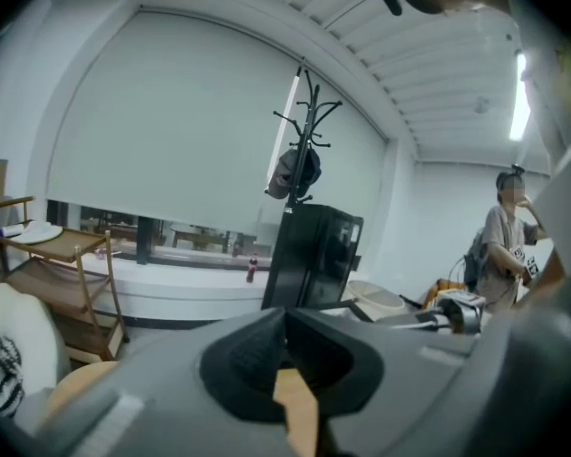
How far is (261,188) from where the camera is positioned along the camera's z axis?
1.140m

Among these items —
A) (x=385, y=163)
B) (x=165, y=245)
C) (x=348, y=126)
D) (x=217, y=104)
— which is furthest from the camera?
(x=385, y=163)

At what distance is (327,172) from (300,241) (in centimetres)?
90.0

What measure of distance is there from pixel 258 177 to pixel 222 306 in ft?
3.244

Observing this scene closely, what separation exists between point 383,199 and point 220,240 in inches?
86.18

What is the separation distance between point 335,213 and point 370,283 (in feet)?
4.169

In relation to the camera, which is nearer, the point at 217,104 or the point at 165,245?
the point at 217,104

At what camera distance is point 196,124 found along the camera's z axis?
802 millimetres

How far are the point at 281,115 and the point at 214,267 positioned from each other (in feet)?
3.823

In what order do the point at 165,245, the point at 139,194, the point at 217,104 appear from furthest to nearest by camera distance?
1. the point at 165,245
2. the point at 217,104
3. the point at 139,194

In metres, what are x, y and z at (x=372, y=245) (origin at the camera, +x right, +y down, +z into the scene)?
(1.268, 0.240, 2.038)

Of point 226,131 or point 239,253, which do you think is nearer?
point 226,131

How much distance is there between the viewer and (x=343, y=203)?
161.5cm

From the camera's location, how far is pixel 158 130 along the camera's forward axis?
2.241 feet

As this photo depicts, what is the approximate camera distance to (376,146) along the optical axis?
184.0 cm

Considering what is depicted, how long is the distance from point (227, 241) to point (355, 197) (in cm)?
150.0

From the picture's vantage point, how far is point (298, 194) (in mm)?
744

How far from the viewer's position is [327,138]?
135.4cm

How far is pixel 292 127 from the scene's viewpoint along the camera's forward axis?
1.172 meters

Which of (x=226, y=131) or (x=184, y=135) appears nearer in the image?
(x=184, y=135)

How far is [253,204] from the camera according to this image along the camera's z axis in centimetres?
112.9

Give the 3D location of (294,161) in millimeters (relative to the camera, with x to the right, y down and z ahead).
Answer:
(48, -342, 736)

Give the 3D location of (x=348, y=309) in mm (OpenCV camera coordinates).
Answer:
(114, 144, 240)
